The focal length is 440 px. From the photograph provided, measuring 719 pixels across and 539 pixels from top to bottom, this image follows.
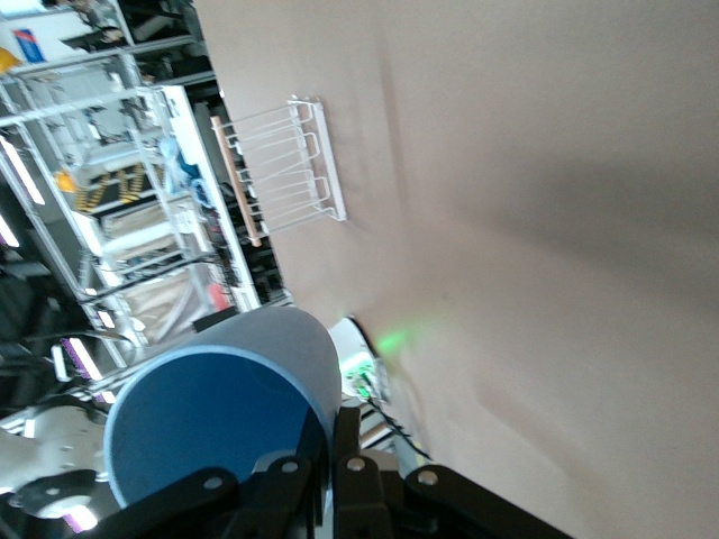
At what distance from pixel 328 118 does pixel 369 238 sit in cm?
22.7

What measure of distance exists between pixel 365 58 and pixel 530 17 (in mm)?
286

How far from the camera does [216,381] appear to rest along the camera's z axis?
0.203 metres

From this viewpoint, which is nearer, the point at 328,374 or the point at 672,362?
the point at 328,374

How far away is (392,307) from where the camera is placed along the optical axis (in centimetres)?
84.2

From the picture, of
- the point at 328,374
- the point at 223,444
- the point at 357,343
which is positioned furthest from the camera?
the point at 357,343

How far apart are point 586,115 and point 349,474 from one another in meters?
0.349

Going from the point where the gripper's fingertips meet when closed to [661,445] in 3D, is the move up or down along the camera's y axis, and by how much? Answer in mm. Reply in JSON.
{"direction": "down", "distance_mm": 103}

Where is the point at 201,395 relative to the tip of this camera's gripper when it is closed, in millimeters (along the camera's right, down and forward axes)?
(-61, -4, 28)

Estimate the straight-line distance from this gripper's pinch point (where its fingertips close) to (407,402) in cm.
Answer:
85.6

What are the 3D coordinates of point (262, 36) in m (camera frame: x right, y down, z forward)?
(-0.209, -0.492, 0.904)

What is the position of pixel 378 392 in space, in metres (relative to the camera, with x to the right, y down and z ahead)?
(0.039, 0.302, 1.081)

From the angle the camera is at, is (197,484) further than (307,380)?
No

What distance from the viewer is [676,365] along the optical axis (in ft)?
1.181

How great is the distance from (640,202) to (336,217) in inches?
24.18

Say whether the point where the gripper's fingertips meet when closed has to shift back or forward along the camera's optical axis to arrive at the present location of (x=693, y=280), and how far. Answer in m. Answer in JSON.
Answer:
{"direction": "forward", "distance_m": 0.159}

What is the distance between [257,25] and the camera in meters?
0.898

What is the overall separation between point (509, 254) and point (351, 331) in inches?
24.70

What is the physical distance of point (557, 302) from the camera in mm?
453

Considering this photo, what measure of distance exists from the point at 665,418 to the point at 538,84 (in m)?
0.319

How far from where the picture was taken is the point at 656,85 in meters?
0.296

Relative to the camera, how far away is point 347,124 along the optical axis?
28.24 inches

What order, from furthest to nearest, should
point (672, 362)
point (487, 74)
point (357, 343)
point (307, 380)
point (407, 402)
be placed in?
point (357, 343), point (407, 402), point (487, 74), point (672, 362), point (307, 380)

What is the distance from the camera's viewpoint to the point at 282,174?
1089 mm

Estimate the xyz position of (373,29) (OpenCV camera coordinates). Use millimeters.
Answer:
(14, -311, 556)

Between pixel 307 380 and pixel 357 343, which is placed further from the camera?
pixel 357 343

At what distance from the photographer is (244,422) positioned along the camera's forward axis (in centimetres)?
20.5
